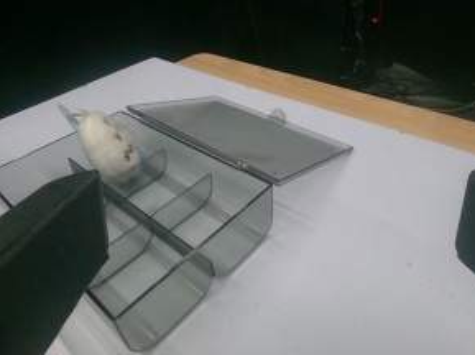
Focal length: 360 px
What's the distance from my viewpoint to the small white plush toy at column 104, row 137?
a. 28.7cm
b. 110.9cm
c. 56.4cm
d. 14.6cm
a.
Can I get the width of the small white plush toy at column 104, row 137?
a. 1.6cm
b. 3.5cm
b.
